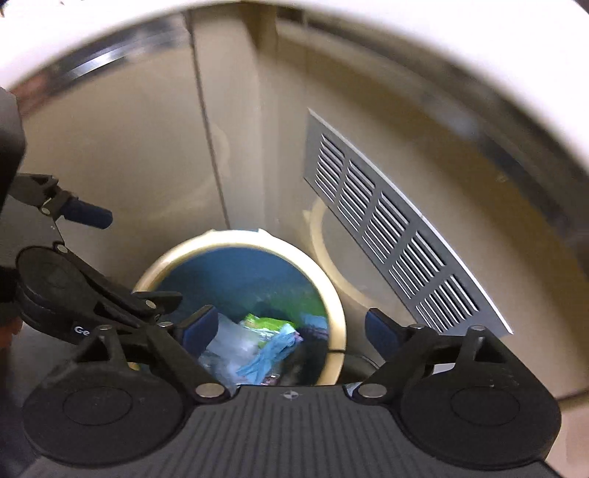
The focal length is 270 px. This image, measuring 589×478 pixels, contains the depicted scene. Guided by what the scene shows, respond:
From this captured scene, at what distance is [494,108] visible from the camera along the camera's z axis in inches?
3.08

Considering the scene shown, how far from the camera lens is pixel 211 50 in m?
0.22

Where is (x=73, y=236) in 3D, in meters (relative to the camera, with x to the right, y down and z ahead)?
(-0.294, -0.012, 0.280)

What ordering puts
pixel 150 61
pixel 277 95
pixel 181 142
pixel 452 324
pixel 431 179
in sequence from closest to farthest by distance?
pixel 431 179 < pixel 452 324 < pixel 150 61 < pixel 277 95 < pixel 181 142

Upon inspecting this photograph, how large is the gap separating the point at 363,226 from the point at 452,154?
0.11 m

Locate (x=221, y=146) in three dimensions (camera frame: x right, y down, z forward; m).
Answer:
(-0.092, -0.128, 0.326)

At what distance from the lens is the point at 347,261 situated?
278 millimetres

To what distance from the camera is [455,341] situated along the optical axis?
0.253 ft

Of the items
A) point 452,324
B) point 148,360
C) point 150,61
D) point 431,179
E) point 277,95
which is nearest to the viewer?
point 148,360

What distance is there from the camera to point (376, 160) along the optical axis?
176 millimetres

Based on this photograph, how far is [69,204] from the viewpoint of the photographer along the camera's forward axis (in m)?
0.16

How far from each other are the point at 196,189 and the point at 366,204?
246mm

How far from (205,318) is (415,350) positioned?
0.09 meters

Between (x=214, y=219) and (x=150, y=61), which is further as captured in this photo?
(x=214, y=219)

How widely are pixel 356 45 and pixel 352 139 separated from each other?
0.237 feet

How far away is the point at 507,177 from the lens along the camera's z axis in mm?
94

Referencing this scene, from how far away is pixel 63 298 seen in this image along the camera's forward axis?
0.09 metres

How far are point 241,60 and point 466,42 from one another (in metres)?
0.25

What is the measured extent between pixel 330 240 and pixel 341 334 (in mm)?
108

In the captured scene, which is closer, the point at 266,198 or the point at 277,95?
the point at 277,95

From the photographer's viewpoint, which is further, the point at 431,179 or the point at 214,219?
the point at 214,219

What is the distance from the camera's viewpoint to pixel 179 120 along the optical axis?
0.26 m

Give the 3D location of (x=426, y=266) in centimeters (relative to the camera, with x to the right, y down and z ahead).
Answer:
(9.1, 1.4, 17.1)
